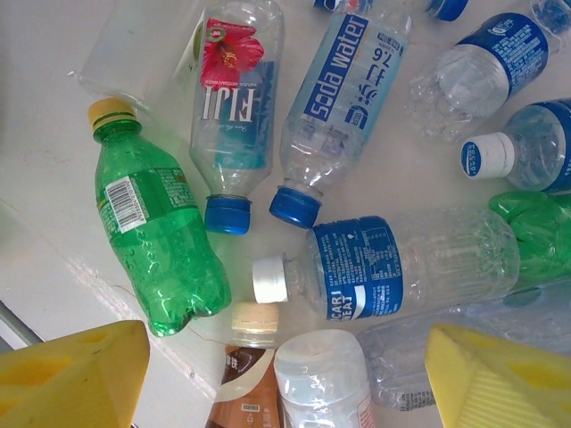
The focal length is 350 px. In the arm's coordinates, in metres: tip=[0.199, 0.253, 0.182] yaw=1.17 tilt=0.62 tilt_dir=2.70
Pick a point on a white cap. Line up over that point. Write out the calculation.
White cap: at (270, 280)
Spot straight below the gripper: (282, 299)
Error right in the picture ≈ -0.008 m
Error up in the picture ≈ 0.011 m
Picture right, in the arm's axes = (cos(yaw), sin(yaw)) = (cos(1.17), sin(1.17)) = (0.390, 0.921)
Picture up, in the arm's axes = (-sin(yaw), cos(yaw)) = (-0.921, 0.390)
Move = error right * picture right + error up * picture up = -0.008 * (0.390, 0.921) + 0.011 * (-0.921, 0.390) = (-0.013, -0.003) m
New position = tip + move = (0.199, 0.253) + (-0.013, -0.003) = (0.186, 0.250) m
Distance to move = sqrt((-0.013)^2 + (-0.003)^2) = 0.013 m
Lined up before the move (within 0.02 m)? 0.013 < 0.02, so yes
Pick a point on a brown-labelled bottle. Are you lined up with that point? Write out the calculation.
Brown-labelled bottle: at (252, 379)
Spot straight below the gripper: (282, 299)
Error right in the picture ≈ -0.019 m
Error up in the picture ≈ -0.050 m
Picture right, in the arm's axes = (cos(yaw), sin(yaw)) = (cos(1.17), sin(1.17)) = (0.390, 0.921)
Picture up, in the arm's axes = (-sin(yaw), cos(yaw)) = (-0.921, 0.390)
Move = error right * picture right + error up * picture up = -0.019 * (0.390, 0.921) + (-0.050) * (-0.921, 0.390) = (0.039, -0.037) m
New position = tip + move = (0.199, 0.253) + (0.039, -0.037) = (0.238, 0.216) m
Distance to move = sqrt(0.039^2 + (-0.037)^2) = 0.054 m
Lined up (within 0.02 m)? 0.054 >= 0.02, so no
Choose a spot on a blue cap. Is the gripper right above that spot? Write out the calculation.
Blue cap: at (228, 216)
Spot straight below the gripper: (282, 299)
Error right in the picture ≈ -0.035 m
Error up in the picture ≈ 0.051 m
Picture right, in the arm's axes = (cos(yaw), sin(yaw)) = (cos(1.17), sin(1.17)) = (0.390, 0.921)
Picture up, in the arm's axes = (-sin(yaw), cos(yaw)) = (-0.921, 0.390)
Move = error right * picture right + error up * picture up = -0.035 * (0.390, 0.921) + 0.051 * (-0.921, 0.390) = (-0.061, -0.012) m
New position = tip + move = (0.199, 0.253) + (-0.061, -0.012) = (0.138, 0.241) m
Distance to move = sqrt((-0.061)^2 + (-0.012)^2) = 0.062 m
Lined up (within 0.02 m)? 0.062 >= 0.02, so no
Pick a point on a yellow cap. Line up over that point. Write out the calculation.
Yellow cap: at (111, 111)
Spot straight below the gripper: (282, 299)
Error right in the picture ≈ -0.114 m
Error up in the picture ≈ 0.121 m
Picture right, in the arm's axes = (cos(yaw), sin(yaw)) = (cos(1.17), sin(1.17)) = (0.390, 0.921)
Picture up, in the arm's axes = (-sin(yaw), cos(yaw)) = (-0.921, 0.390)
Move = error right * picture right + error up * picture up = -0.114 * (0.390, 0.921) + 0.121 * (-0.921, 0.390) = (-0.156, -0.058) m
New position = tip + move = (0.199, 0.253) + (-0.156, -0.058) = (0.043, 0.195) m
Distance to move = sqrt((-0.156)^2 + (-0.058)^2) = 0.166 m
Lined up before the move (within 0.02 m)? 0.166 >= 0.02, so no
